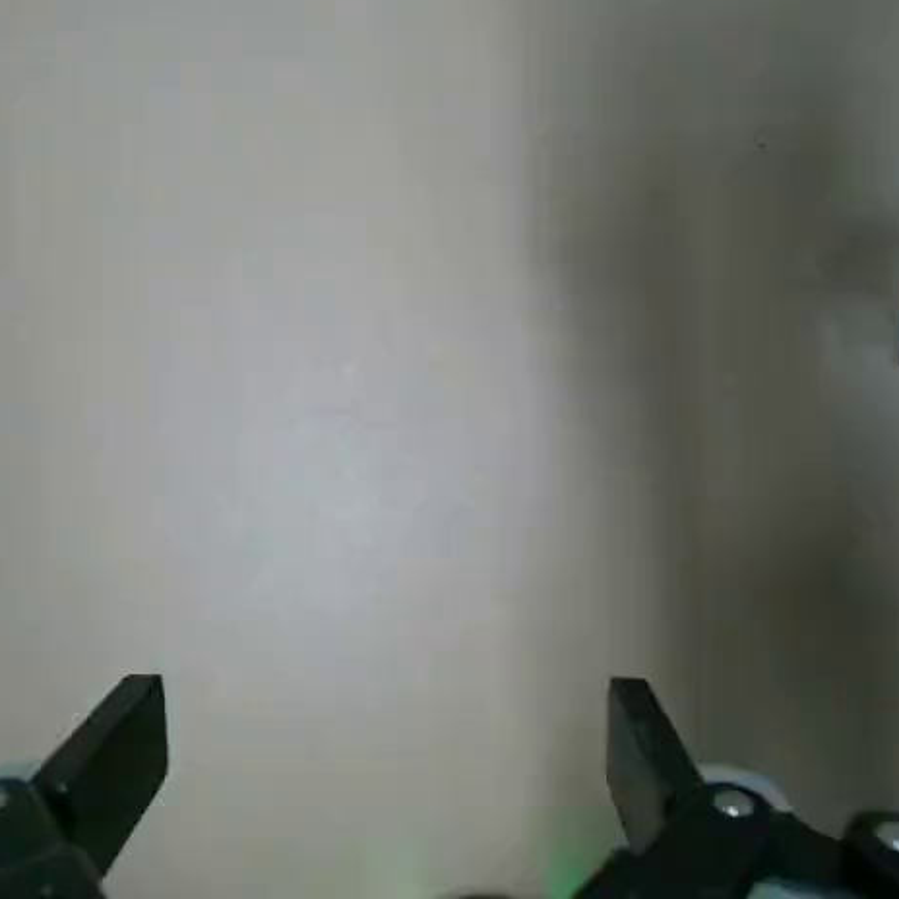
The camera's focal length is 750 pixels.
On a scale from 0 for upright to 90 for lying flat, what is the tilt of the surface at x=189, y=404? Around 90 deg
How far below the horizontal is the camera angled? Around 76 deg
